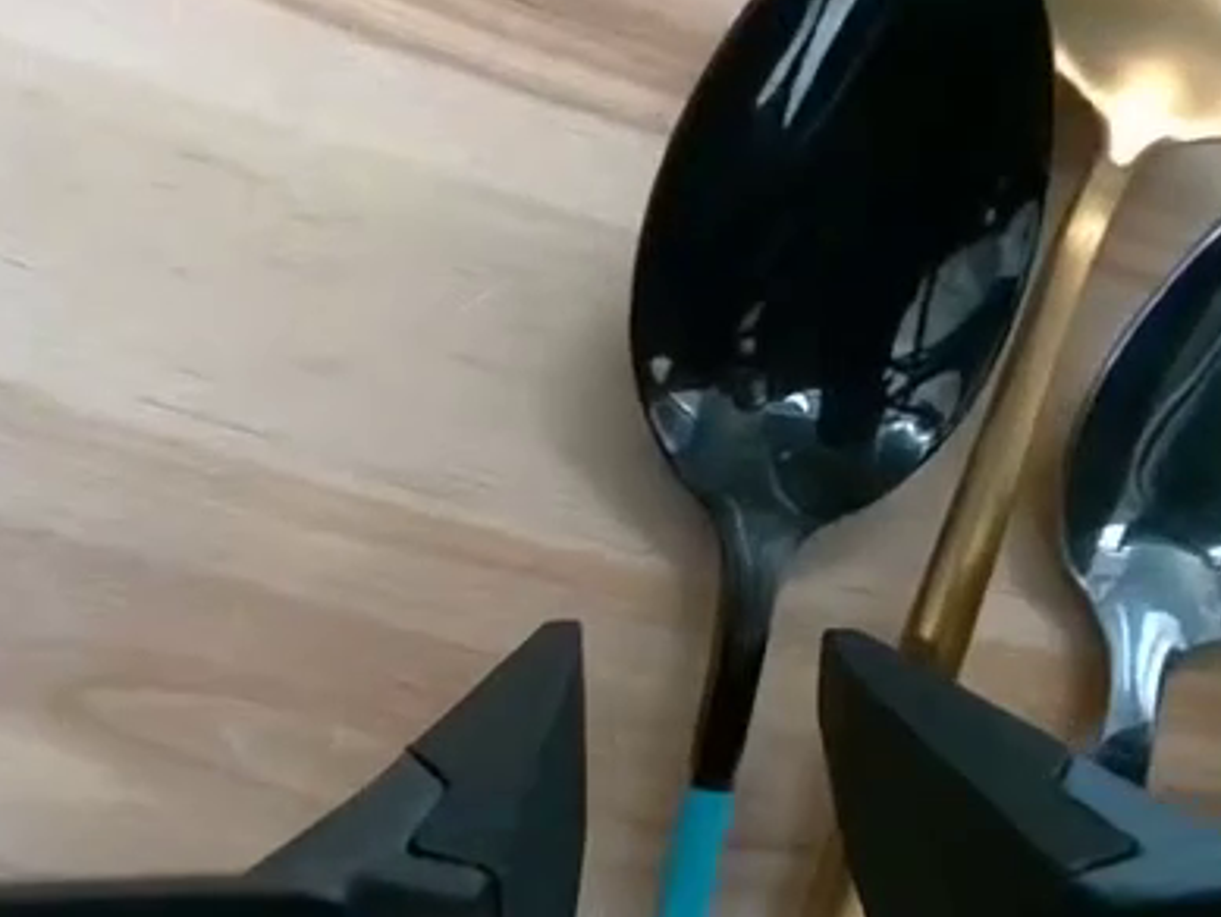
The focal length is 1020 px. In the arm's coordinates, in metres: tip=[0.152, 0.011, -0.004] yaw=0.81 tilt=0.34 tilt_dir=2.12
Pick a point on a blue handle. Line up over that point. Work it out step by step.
Blue handle: at (688, 865)
Going straight down, the gripper lands at: (727, 653)
Gap right in the image ~ -0.003 m
Gap up in the image ~ -0.024 m
Image right, in the arm's axes = (cos(yaw), sin(yaw)) = (cos(0.81), sin(0.81)) = (0.689, 0.724)
Image up, in the arm's axes = (-sin(yaw), cos(yaw)) = (-0.724, 0.689)
Move = gap right * image right + gap up * image up = -0.003 * (0.689, 0.724) + (-0.024) * (-0.724, 0.689) = (0.015, -0.019) m
New position = tip + move = (0.152, 0.011) + (0.015, -0.019) = (0.167, -0.008) m
Distance to move = sqrt(0.015**2 + (-0.019)**2) = 0.024 m
Lined up before the move (within 0.02 m)? 0.024 >= 0.02, so no
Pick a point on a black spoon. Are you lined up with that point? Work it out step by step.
Black spoon: at (842, 227)
Going straight down, the gripper lands at: (727, 653)
Gap right in the image ~ 0.010 m
Gap up in the image ~ 0.045 m
Image right, in the arm's axes = (cos(yaw), sin(yaw)) = (cos(0.81), sin(0.81)) = (0.689, 0.724)
Image up, in the arm's axes = (-sin(yaw), cos(yaw)) = (-0.724, 0.689)
Move = gap right * image right + gap up * image up = 0.010 * (0.689, 0.724) + 0.045 * (-0.724, 0.689) = (-0.026, 0.038) m
New position = tip + move = (0.152, 0.011) + (-0.026, 0.038) = (0.126, 0.049) m
Distance to move = sqrt((-0.026)**2 + 0.038**2) = 0.046 m
Lined up (within 0.02 m)? 0.046 >= 0.02, so no
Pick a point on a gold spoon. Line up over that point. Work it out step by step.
Gold spoon: at (1191, 4)
Going straight down, the gripper lands at: (727, 653)
Gap right in the image ~ 0.053 m
Gap up in the image ~ 0.072 m
Image right, in the arm's axes = (cos(yaw), sin(yaw)) = (cos(0.81), sin(0.81)) = (0.689, 0.724)
Image up, in the arm's axes = (-sin(yaw), cos(yaw)) = (-0.724, 0.689)
Move = gap right * image right + gap up * image up = 0.053 * (0.689, 0.724) + 0.072 * (-0.724, 0.689) = (-0.016, 0.088) m
New position = tip + move = (0.152, 0.011) + (-0.016, 0.088) = (0.136, 0.099) m
Distance to move = sqrt((-0.016)**2 + 0.088**2) = 0.089 m
Lined up before the move (within 0.02 m)? 0.089 >= 0.02, so no
